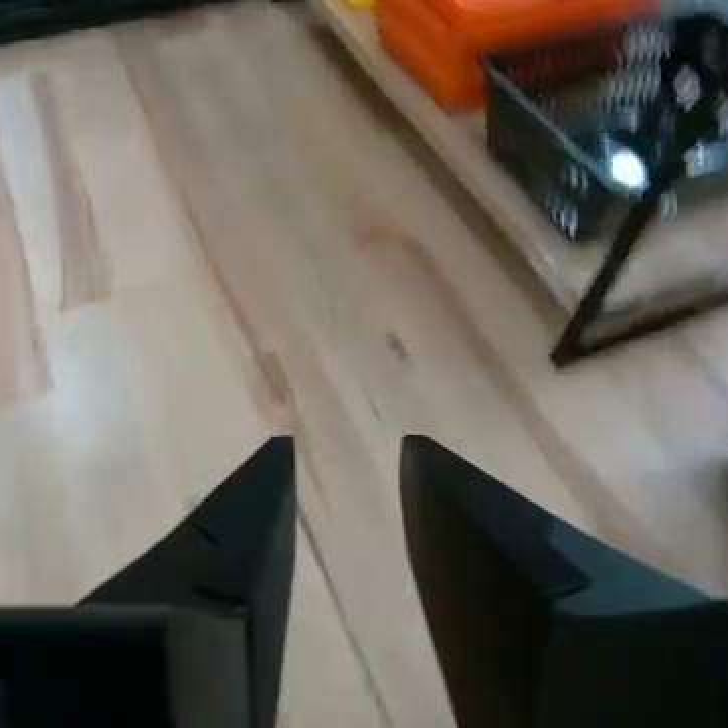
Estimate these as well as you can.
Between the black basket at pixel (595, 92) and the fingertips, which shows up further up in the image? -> In the image, the black basket at pixel (595, 92) appears further up.
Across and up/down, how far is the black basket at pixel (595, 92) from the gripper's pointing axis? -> Move the gripper 6.2 inches to the right and 2.8 inches up.
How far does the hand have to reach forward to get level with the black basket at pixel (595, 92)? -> Around 11.9 inches forward.
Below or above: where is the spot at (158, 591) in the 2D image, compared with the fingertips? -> The spot at (158, 591) appears below the fingertips in the 2D image.
